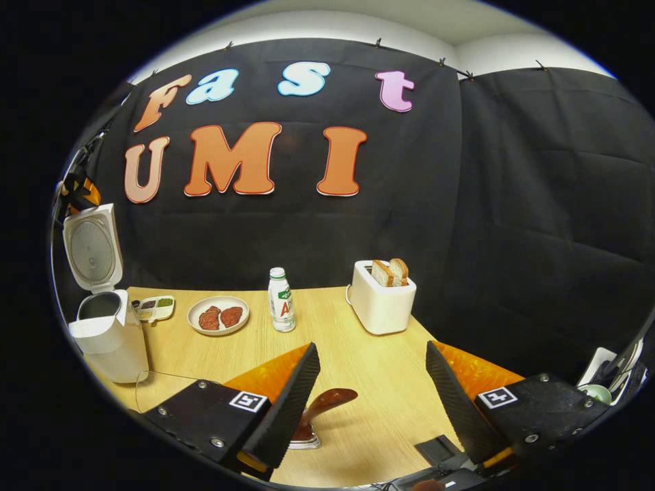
Say the depth of point (379, 103). In cm, please.
67.9 cm

Range to point (222, 287)? In cm, please.
83.0 cm

What is the distance between the camera and point (278, 144)? In cm, please.
69.1 cm

